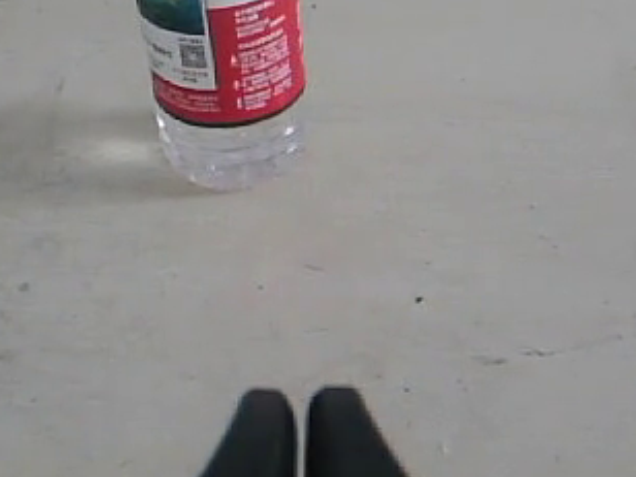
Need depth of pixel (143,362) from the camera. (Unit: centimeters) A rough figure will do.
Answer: 35
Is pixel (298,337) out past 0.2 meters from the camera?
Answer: Yes.
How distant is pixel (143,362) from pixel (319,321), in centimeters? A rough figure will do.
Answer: 6
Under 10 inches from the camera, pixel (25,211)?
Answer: No.
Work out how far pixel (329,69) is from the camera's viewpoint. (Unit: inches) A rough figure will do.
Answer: 19
